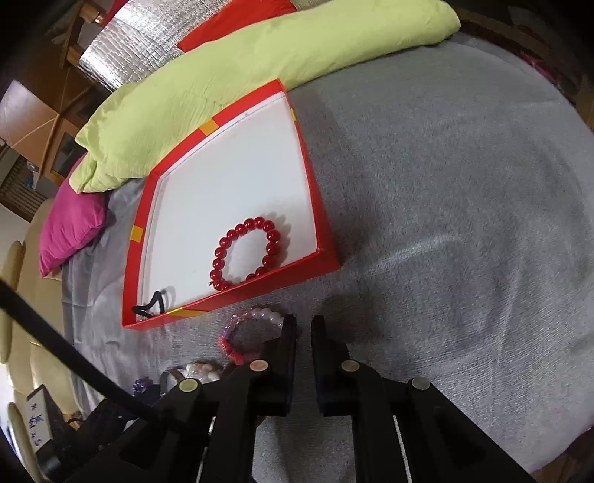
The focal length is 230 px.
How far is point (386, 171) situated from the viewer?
0.152 meters

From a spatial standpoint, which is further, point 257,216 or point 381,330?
point 257,216

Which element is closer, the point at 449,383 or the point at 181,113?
the point at 449,383

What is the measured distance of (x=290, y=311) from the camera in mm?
148

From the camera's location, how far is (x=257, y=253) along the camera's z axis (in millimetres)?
170

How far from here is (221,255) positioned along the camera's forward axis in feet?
0.595

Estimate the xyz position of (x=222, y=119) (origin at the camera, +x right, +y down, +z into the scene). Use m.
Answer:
(-0.113, -0.206, 0.270)

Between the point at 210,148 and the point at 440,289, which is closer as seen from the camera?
the point at 440,289

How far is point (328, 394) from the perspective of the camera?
0.071m

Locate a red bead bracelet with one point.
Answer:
(246,253)

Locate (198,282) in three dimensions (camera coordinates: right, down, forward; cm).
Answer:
(-9.3, 1.9, 19.4)

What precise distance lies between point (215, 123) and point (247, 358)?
310mm

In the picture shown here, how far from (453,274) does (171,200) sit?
1.111 feet

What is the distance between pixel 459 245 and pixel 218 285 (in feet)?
0.568

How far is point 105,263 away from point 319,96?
558 millimetres

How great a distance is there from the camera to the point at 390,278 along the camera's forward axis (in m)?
0.127

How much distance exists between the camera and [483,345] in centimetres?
8.9

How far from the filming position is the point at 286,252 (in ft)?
0.526
